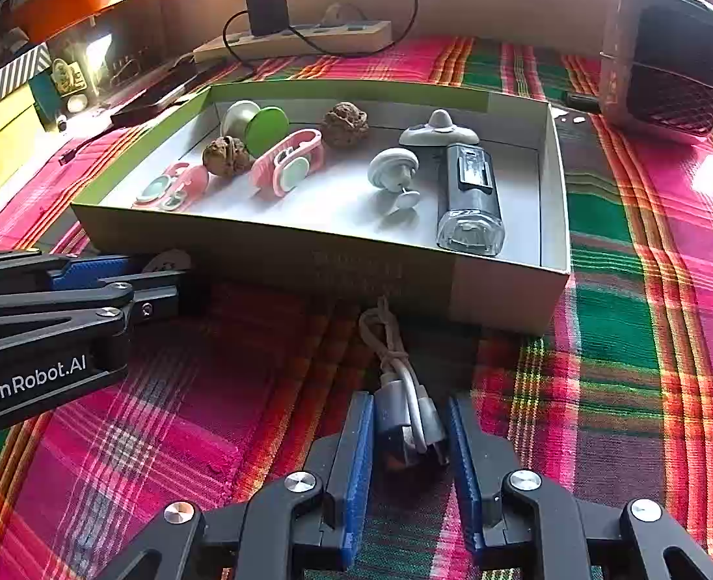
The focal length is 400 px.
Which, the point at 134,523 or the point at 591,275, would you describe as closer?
the point at 134,523

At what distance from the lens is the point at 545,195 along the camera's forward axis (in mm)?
180

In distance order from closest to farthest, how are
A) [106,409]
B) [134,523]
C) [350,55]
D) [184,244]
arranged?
1. [134,523]
2. [106,409]
3. [184,244]
4. [350,55]

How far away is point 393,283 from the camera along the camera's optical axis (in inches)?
5.50

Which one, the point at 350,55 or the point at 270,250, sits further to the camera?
the point at 350,55

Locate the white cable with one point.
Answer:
[406,389]

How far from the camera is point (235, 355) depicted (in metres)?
0.15

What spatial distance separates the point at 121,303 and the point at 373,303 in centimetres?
9.1

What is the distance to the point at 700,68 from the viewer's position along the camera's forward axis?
0.18m

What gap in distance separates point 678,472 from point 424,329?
11.1 centimetres

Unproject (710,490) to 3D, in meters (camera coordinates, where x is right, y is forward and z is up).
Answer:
(0.123, 0.086, -0.071)

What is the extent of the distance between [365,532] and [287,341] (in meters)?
0.08

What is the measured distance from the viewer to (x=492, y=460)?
8.1cm

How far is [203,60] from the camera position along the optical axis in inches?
17.28

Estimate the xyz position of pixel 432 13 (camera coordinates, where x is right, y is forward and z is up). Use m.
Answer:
(0.088, 0.435, 0.369)

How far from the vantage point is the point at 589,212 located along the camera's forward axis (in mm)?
185

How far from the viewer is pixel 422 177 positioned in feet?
0.69

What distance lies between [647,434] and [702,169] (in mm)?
252
